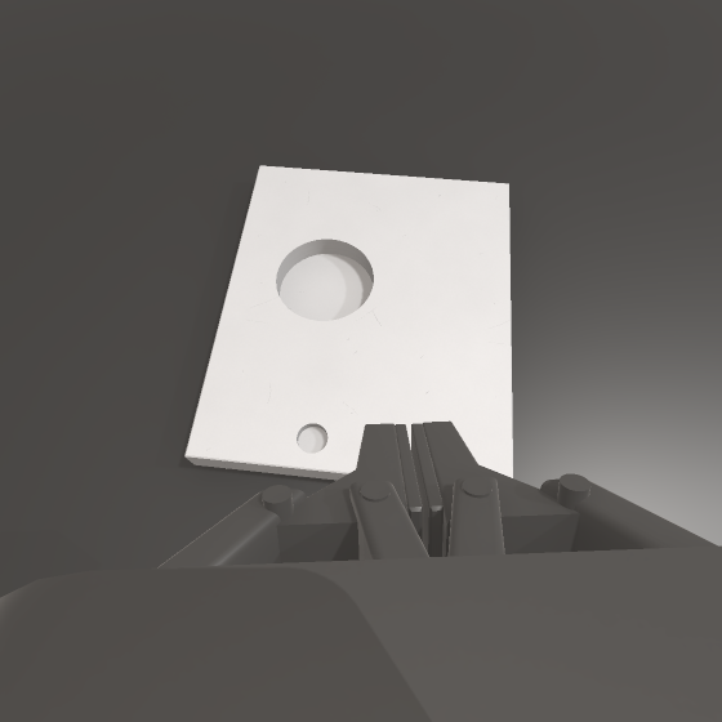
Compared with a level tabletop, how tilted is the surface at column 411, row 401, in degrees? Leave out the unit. 0
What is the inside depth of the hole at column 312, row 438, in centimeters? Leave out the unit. 0.4
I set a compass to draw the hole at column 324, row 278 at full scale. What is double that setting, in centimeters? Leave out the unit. 4.3
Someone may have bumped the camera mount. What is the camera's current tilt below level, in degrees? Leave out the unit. 65
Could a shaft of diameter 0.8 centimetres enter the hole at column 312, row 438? yes
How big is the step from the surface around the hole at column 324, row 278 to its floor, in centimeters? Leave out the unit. 1.1
